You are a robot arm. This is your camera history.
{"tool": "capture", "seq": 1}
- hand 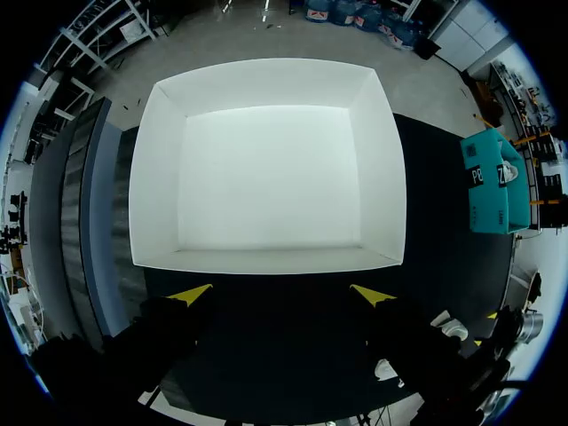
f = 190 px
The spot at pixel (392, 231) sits 0.232 m from the camera.
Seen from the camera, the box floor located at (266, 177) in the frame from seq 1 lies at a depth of 0.345 m.
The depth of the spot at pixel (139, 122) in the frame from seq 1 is 0.343 m.
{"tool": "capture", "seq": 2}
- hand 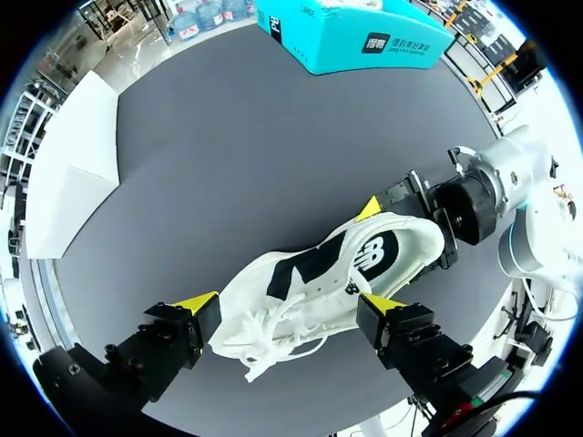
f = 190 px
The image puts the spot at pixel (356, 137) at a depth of 0.266 m.
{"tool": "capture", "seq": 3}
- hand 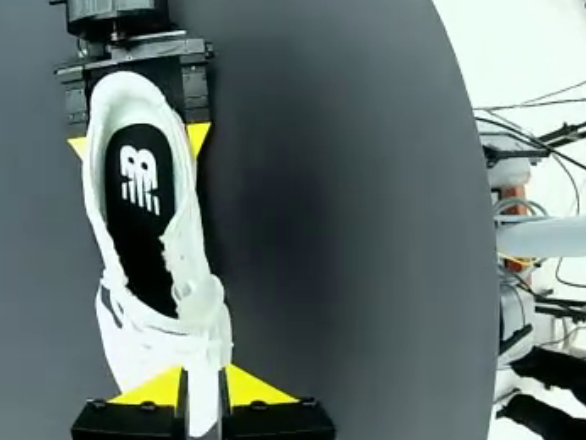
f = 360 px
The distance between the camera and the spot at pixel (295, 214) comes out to 0.336 m.
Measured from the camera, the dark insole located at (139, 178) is 0.271 m away.
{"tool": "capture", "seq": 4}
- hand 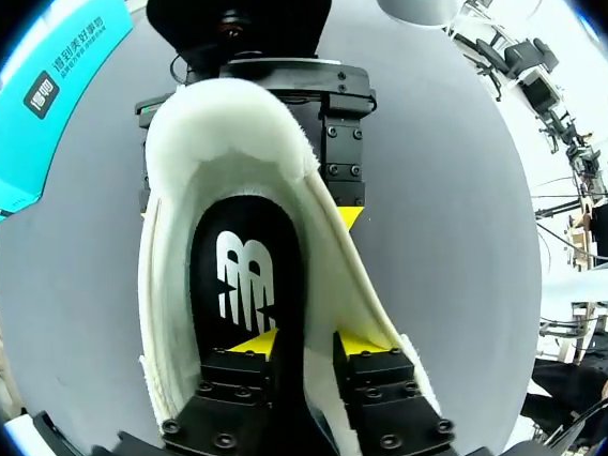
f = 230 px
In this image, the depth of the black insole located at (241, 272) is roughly 0.112 m.
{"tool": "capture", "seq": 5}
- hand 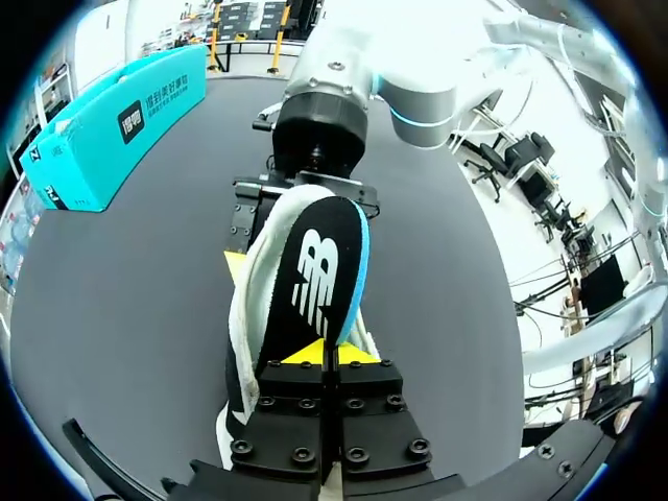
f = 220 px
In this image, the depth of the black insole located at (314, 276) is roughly 0.108 m.
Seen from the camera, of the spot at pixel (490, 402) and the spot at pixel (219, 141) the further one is the spot at pixel (219, 141).
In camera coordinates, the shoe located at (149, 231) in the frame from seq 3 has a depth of 0.271 m.
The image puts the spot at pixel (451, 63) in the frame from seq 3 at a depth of 0.409 m.
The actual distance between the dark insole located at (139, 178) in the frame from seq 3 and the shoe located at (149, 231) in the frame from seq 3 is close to 0.044 m.
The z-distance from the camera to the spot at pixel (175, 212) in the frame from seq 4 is 0.077 m.
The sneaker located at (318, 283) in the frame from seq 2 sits 0.158 m from the camera.
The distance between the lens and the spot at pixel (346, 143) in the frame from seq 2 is 0.265 m.
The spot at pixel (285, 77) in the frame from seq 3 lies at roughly 0.350 m from the camera.
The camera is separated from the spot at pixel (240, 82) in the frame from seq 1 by 0.262 m.
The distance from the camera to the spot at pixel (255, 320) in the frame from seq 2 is 0.180 m.
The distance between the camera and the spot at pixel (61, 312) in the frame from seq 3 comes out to 0.275 m.
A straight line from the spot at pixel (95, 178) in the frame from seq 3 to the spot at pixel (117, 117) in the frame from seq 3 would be 0.053 m long.
